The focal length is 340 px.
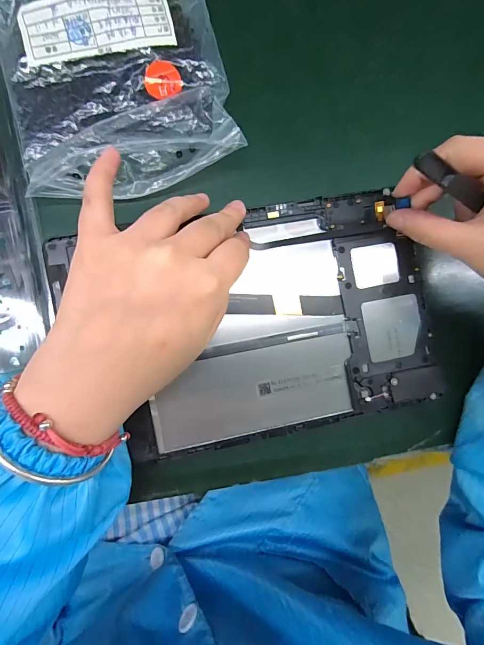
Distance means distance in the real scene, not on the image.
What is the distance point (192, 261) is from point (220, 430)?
117 millimetres

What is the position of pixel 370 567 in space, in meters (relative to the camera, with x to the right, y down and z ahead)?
(0.144, 0.275, 0.384)

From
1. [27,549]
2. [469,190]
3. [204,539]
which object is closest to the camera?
[27,549]

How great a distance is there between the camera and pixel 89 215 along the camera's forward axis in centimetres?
16.0

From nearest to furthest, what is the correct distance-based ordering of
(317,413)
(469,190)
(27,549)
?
(27,549) → (469,190) → (317,413)

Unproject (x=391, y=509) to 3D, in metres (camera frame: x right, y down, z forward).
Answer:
(0.438, 0.547, 1.004)

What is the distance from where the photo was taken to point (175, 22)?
0.233 meters

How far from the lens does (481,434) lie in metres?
0.235

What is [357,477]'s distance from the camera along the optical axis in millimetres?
440

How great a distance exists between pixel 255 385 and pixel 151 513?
294 mm

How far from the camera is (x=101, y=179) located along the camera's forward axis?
0.161 meters

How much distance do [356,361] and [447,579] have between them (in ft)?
0.624

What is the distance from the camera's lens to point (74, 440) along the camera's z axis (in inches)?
5.81

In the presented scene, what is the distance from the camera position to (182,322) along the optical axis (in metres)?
0.154

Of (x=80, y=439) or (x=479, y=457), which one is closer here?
(x=80, y=439)

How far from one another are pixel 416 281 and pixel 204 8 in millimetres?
240

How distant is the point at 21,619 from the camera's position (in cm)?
15.5

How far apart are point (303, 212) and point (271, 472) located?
0.595 ft

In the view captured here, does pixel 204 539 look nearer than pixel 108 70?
No

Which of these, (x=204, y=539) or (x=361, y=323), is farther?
(x=204, y=539)

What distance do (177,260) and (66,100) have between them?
0.556 feet

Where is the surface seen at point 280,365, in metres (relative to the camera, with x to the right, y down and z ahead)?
(0.025, 0.028, 0.225)

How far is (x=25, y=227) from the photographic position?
22.5cm
